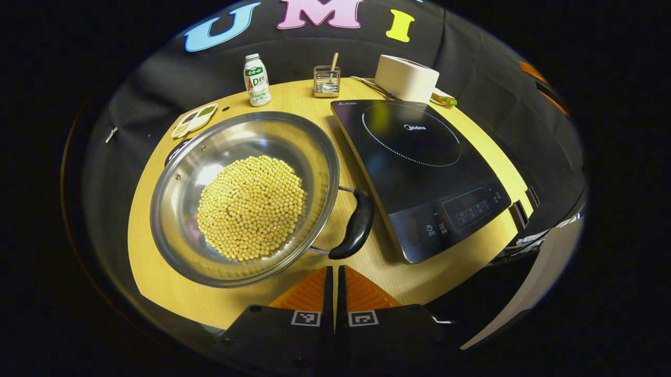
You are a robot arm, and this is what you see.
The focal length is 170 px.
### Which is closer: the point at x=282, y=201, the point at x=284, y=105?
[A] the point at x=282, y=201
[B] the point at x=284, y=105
A

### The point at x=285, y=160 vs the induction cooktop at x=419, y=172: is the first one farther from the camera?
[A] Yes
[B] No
A

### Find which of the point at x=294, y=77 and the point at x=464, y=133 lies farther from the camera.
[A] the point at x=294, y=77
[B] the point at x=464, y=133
A

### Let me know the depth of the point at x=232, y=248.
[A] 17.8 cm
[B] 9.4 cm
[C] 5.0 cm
A

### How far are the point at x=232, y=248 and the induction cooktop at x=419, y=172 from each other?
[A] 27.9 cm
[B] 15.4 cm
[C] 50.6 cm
A

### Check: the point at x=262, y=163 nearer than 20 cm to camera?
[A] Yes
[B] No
B

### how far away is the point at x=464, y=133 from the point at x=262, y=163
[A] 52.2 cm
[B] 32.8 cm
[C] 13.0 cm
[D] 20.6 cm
A

